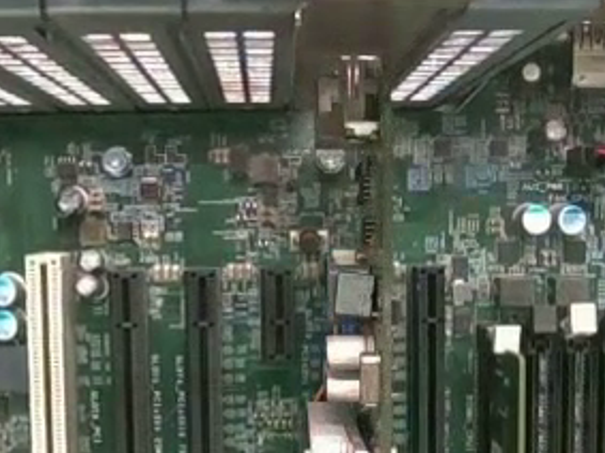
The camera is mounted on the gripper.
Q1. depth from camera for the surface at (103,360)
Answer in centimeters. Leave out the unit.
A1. 22.9

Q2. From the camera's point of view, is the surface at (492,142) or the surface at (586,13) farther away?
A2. surface at (492,142)

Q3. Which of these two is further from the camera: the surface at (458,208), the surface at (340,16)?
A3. surface at (458,208)

